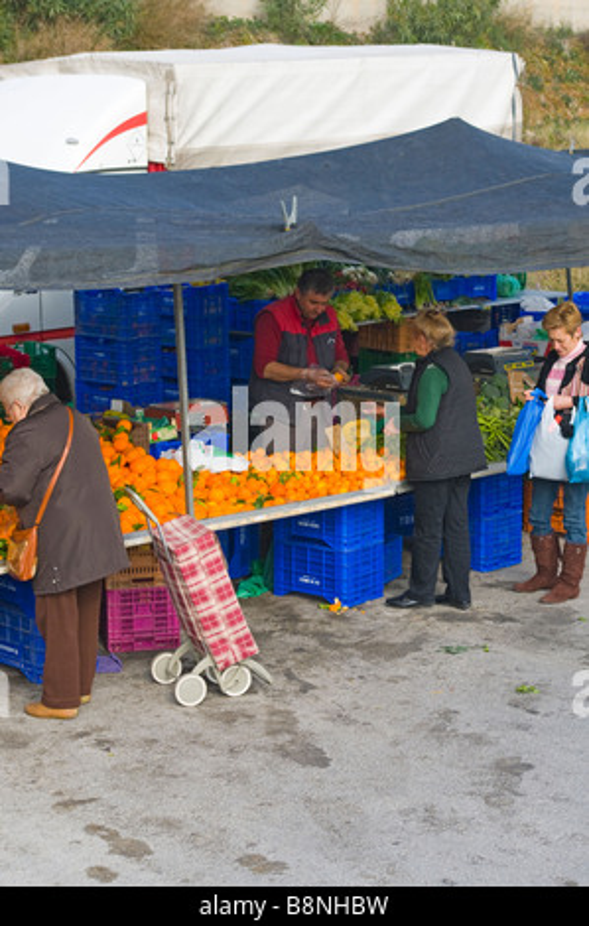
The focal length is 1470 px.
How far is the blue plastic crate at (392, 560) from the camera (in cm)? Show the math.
Edges: (393, 534), (393, 581)
Real size ≈ 32.2 cm
Size in pixels = 581 - 534 = 47 px
Distance from the camera = focal length * real size / size in pixels = 1470 * 32.2 / 47 = 1007.1 cm
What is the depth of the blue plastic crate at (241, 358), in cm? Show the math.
Edges: (242, 334), (240, 383)
Real size ≈ 41.5 cm
Size in pixels = sqrt((242 - 240)^2 + (383 - 334)^2) = 49 px
Distance from the camera = focal length * real size / size in pixels = 1470 * 41.5 / 49 = 1245.0 cm
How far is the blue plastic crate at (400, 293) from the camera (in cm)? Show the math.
Edges: (382, 289), (414, 289)
Real size ≈ 29.6 cm
Size in pixels = 414 - 382 = 32 px
Distance from the camera = focal length * real size / size in pixels = 1470 * 29.6 / 32 = 1359.8 cm
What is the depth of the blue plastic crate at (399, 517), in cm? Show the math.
Edges: (405, 492), (405, 538)
Real size ≈ 33.1 cm
Size in pixels = 538 - 492 = 46 px
Distance from the camera = focal length * real size / size in pixels = 1470 * 33.1 / 46 = 1057.8 cm
